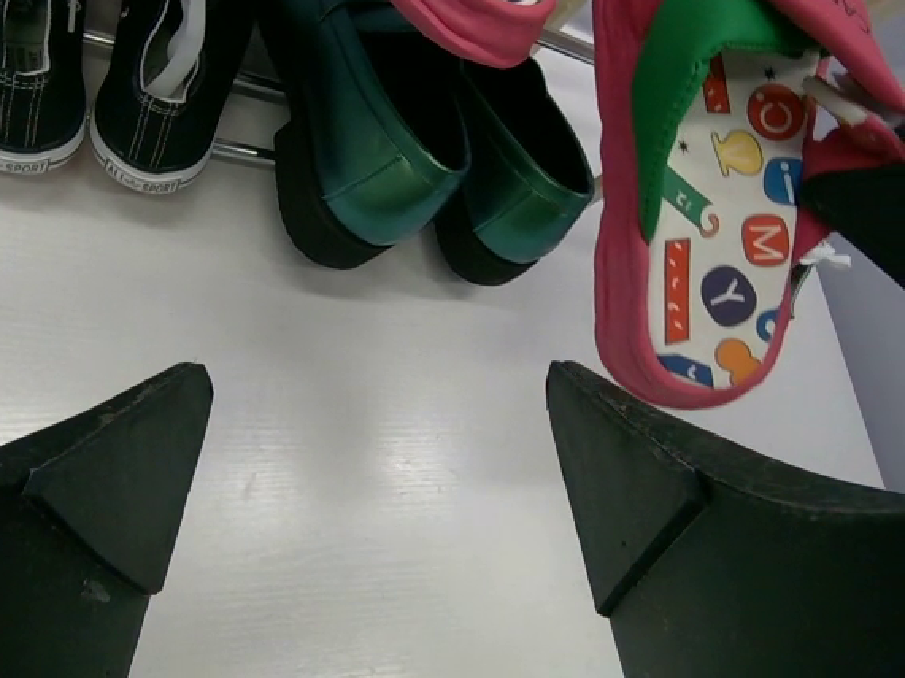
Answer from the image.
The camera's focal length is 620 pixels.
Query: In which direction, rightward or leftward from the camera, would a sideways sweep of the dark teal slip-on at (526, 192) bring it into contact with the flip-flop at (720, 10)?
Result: Rightward
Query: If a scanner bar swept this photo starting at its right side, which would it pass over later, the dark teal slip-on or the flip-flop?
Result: The dark teal slip-on
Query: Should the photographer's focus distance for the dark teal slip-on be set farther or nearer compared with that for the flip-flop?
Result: Farther
